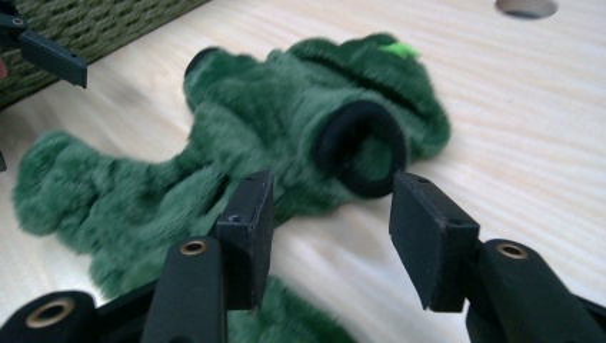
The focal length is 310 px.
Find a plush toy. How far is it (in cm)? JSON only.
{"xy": [325, 115], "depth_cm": 14.1}
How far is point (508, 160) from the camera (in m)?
0.188
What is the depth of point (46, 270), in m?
0.185
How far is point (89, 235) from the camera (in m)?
0.165
